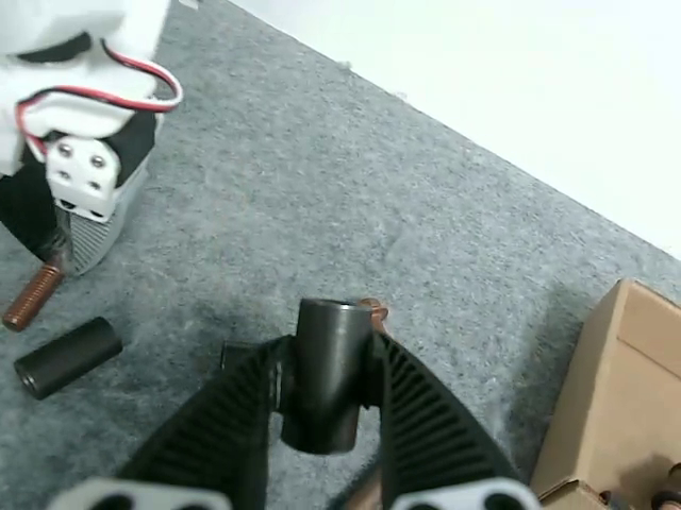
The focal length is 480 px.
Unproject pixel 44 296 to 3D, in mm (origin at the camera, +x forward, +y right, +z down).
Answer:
(203, -130, 17)

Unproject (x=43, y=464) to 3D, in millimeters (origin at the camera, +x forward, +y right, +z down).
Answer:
(166, -108, 73)

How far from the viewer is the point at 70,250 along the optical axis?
208 mm

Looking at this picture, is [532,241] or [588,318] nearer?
[588,318]

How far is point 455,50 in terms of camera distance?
41.4 centimetres

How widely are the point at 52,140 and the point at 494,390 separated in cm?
22.4

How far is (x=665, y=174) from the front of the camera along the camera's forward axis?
1.270ft

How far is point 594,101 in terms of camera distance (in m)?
0.38

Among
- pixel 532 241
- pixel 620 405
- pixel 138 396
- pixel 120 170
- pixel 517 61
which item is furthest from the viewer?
pixel 517 61

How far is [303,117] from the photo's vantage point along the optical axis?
38.1cm

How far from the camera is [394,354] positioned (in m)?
0.12

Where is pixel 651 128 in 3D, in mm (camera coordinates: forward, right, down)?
(375, 233, -100)

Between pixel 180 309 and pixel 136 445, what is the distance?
2.54 inches

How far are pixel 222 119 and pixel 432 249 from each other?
0.17m

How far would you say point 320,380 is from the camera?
0.12 meters

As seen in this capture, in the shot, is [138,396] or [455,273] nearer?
[138,396]

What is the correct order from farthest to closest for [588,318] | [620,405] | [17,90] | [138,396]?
[588,318] > [620,405] > [138,396] > [17,90]

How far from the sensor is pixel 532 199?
1.327 ft

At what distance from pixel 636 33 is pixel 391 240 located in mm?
240

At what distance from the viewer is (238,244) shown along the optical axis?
265mm

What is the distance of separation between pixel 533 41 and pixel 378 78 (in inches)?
5.59

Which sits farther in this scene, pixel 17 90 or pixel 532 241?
pixel 532 241

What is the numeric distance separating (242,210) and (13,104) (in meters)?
0.14
